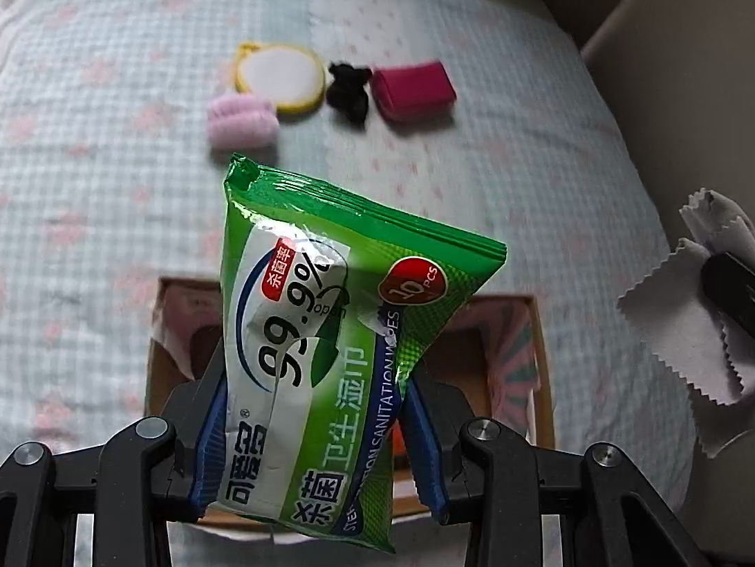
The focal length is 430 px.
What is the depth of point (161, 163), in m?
0.417
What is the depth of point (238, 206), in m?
0.098
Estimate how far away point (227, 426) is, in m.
0.087
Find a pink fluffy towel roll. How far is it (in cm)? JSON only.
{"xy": [240, 122], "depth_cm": 40.6}
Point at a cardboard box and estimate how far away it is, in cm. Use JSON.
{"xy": [489, 349], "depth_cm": 38.9}
